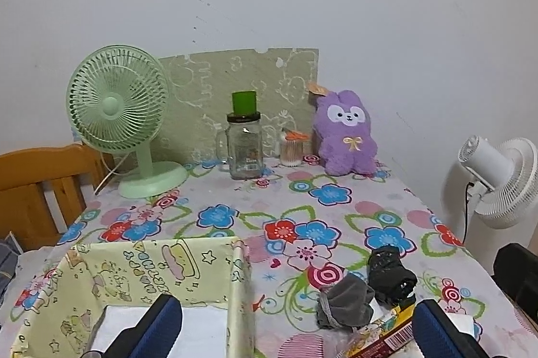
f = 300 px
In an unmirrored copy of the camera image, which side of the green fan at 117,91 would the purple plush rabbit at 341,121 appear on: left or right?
right
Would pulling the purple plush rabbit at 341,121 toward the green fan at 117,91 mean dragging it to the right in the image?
no
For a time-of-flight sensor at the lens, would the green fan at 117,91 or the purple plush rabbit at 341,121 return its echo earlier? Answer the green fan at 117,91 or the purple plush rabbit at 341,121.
the green fan
